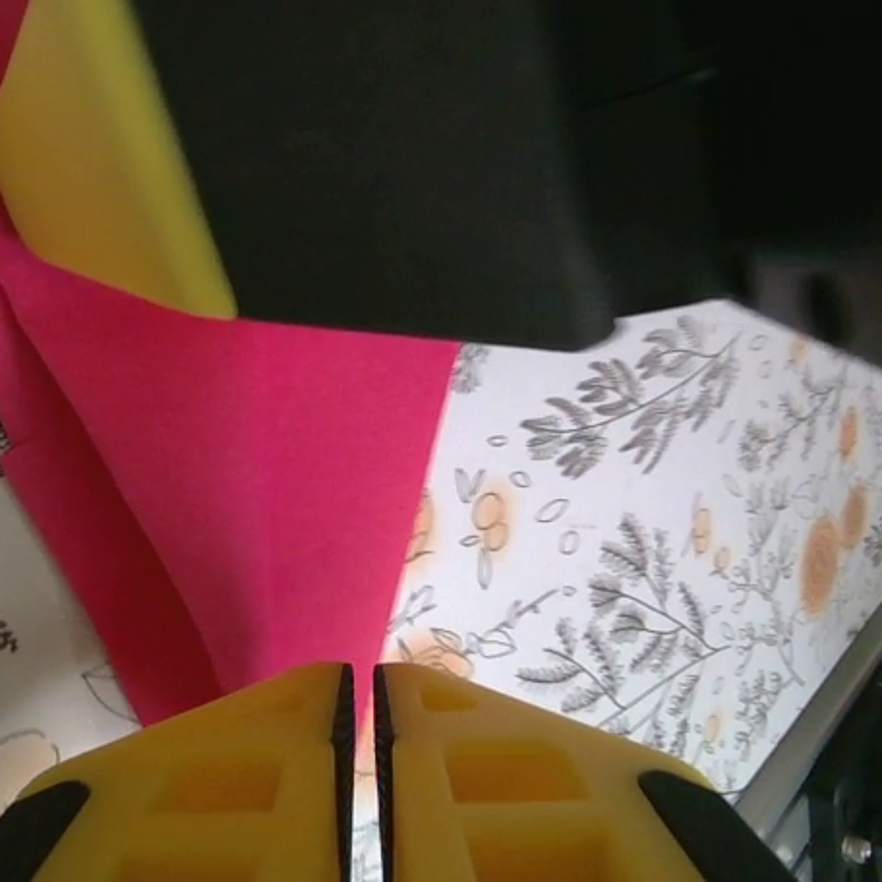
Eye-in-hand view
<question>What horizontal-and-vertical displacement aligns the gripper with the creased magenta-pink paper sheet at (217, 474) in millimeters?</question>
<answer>22 millimeters to the left, 15 millimeters up.</answer>
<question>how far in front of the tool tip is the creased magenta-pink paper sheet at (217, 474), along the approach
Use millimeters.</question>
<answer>Roughly 28 millimeters.</answer>
